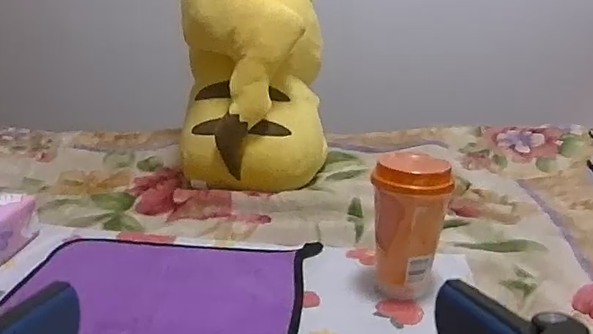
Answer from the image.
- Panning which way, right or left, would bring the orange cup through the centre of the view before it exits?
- Right.
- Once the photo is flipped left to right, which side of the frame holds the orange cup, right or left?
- Left.
